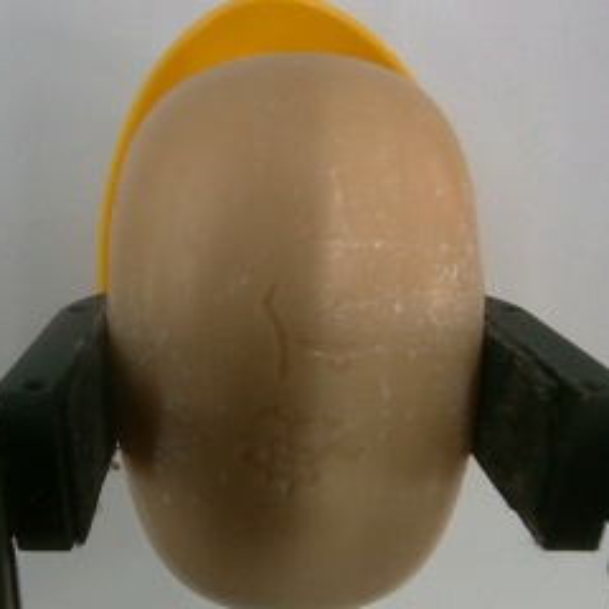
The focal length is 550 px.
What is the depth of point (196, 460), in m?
0.077
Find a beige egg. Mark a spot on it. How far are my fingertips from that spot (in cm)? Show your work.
Where the fingertips would meet: at (286, 336), depth ≈ 11.2 cm
Beige egg: at (298, 270), depth ≈ 7.0 cm
Forward = object depth - fingertip depth = 7.0 - 11.2 = -4.2 cm
Right of the fingertips ≈ -0.2 cm
Down from the fingertips ≈ -1.1 cm
Straight-line distance = sqrt(forward^2 + right^2 + down^2) = sqrt((-4.2)^2 + (-0.2)^2 + (-1.1)^2) = 4.3 cm
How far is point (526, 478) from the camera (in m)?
0.076
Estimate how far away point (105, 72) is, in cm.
14.9
